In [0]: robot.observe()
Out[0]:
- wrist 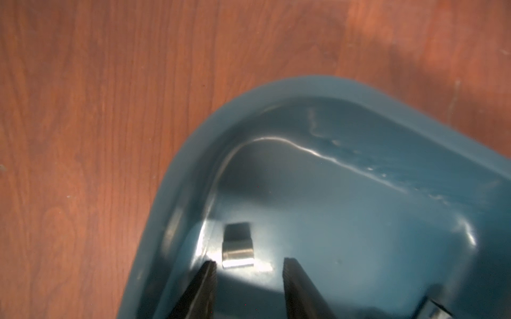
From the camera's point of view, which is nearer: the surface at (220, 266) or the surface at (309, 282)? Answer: The surface at (309, 282).
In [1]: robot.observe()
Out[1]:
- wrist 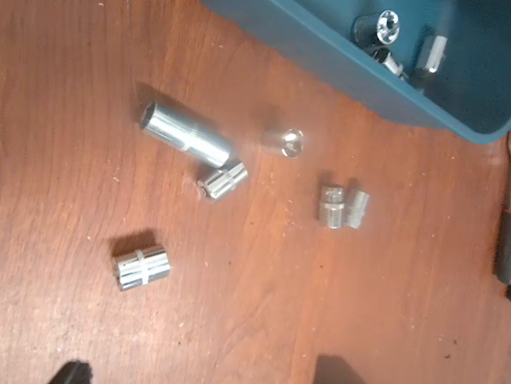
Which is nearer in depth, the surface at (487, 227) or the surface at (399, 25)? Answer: The surface at (399, 25).
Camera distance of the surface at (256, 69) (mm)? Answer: 220 mm.
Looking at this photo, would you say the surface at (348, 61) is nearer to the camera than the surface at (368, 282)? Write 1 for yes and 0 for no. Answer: 1
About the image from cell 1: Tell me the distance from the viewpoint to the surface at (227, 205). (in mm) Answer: 226 mm.
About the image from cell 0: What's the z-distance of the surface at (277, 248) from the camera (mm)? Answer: 132 mm.
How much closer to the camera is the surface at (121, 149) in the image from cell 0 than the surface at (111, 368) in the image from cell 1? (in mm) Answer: 92 mm.
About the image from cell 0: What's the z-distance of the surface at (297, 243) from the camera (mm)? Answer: 133 mm.
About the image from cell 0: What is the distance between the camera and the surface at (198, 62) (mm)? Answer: 108 mm.
